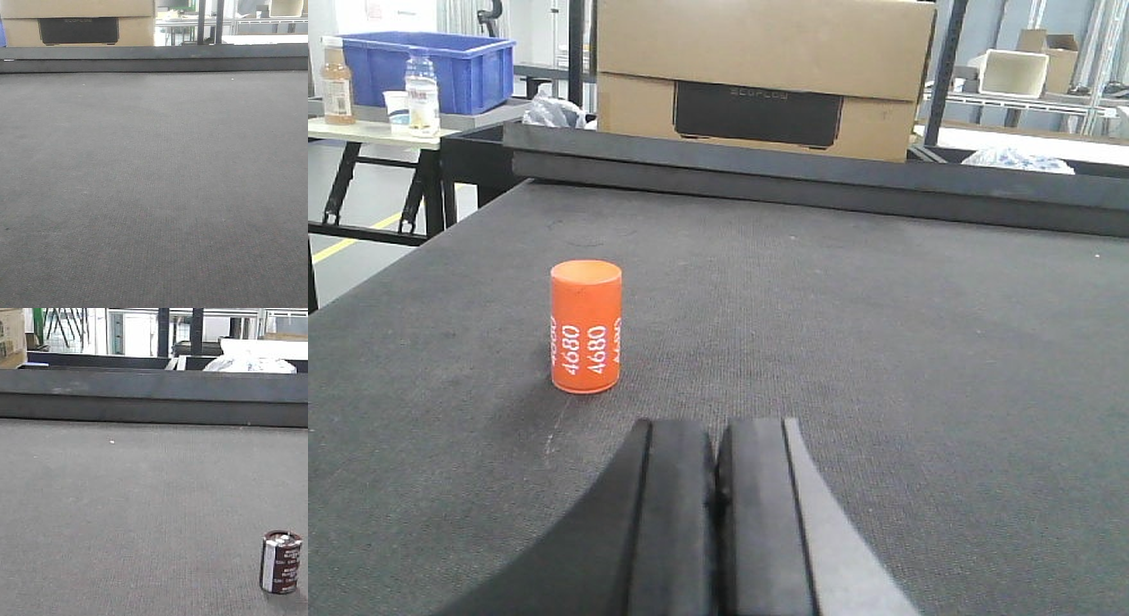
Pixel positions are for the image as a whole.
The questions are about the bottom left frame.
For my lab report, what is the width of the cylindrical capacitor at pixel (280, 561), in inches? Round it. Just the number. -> 1
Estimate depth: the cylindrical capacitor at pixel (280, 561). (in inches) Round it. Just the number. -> 17
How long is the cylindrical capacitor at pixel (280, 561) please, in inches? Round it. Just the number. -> 2
